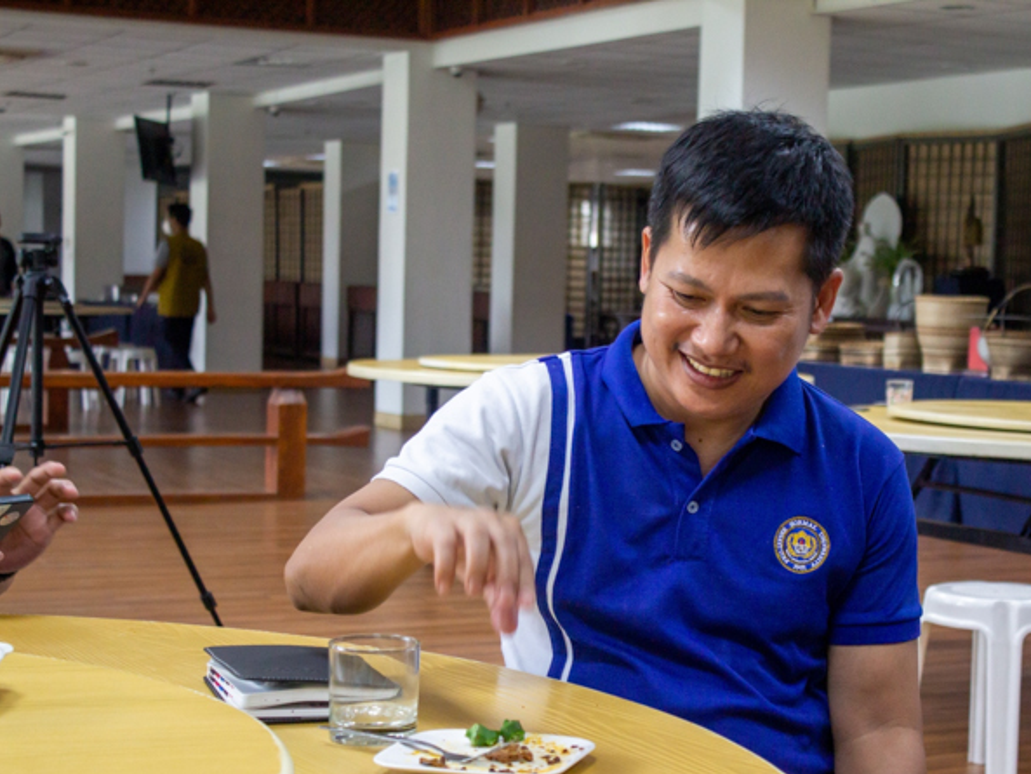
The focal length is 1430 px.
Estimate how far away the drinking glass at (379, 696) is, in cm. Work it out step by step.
Endpoints: (374, 633), (374, 745)
Actual size ~ 9.4 cm
Size in the image = 745 - 633 = 112 px
Distance = focal length * actual size / size in the image = 1430 * 9.4 / 112 = 120.0 cm
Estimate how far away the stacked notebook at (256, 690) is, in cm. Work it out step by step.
Endpoints: (204, 680), (327, 680)
Actual size ~ 10.9 cm
Size in the image = 327 - 204 = 123 px
Distance = focal length * actual size / size in the image = 1430 * 10.9 / 123 = 126.7 cm
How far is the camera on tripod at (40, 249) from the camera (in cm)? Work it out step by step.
Endpoints: (19, 252), (59, 252)
Actual size ~ 10.4 cm
Size in the image = 59 - 19 = 40 px
Distance = focal length * actual size / size in the image = 1430 * 10.4 / 40 = 371.8 cm
